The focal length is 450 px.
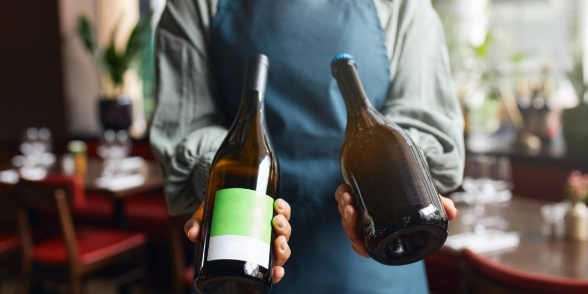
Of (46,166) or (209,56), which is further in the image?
(46,166)

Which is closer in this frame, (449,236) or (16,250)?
(449,236)

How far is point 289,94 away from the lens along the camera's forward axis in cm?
73

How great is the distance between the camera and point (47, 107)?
171 inches

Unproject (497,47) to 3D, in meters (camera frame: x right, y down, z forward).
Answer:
(1.27, -0.62, 2.76)

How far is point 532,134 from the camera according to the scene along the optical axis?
93.3 inches

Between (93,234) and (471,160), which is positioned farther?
(93,234)

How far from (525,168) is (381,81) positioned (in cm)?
180

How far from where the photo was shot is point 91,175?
2679 mm

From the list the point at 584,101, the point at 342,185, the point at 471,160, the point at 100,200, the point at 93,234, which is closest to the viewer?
the point at 342,185

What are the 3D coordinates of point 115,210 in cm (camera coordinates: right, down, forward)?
(-105, 37, 266)

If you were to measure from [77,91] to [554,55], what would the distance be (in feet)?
13.2

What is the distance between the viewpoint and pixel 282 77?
0.73m

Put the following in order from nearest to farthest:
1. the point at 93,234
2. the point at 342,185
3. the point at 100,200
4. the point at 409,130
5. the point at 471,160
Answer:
the point at 342,185 < the point at 409,130 < the point at 471,160 < the point at 93,234 < the point at 100,200

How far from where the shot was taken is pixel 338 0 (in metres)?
0.75

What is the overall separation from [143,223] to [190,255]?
0.44 m

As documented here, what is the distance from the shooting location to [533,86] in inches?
89.2

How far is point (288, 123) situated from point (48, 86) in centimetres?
435

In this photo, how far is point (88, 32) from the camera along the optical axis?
3.84 metres

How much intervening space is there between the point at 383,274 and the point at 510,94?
2.24m

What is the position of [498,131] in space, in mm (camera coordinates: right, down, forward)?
(1343, -104, 2916)

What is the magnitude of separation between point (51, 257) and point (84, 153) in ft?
2.86

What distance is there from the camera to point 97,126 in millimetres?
4354
